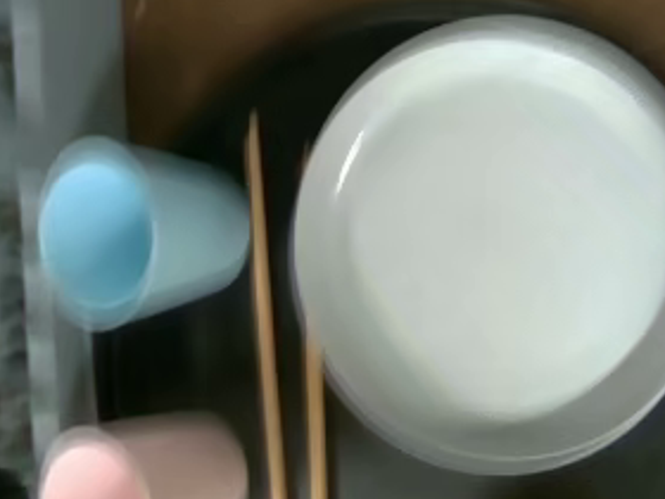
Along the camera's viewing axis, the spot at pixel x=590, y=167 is 0.319 meters out.
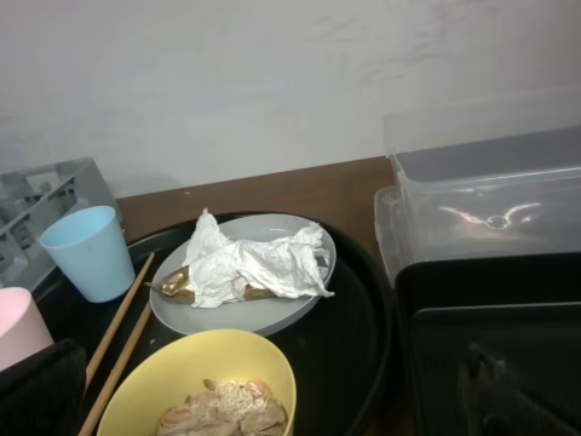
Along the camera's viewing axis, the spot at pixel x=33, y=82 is 0.579 meters out.
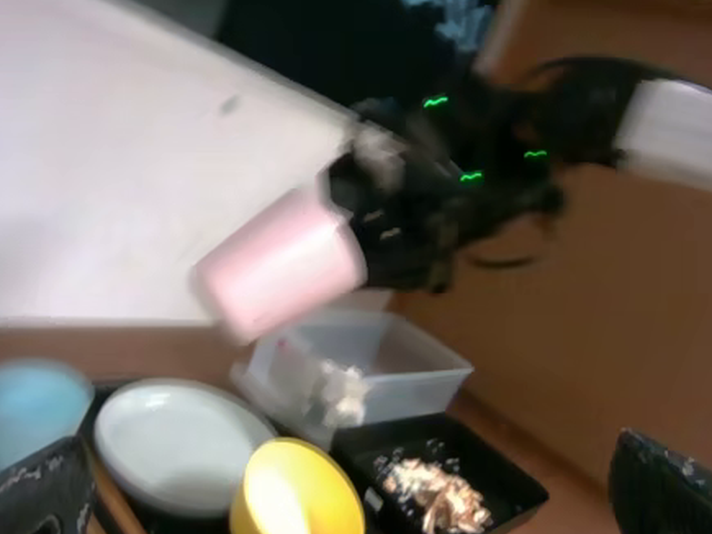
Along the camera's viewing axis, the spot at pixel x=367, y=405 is 0.658 meters out.
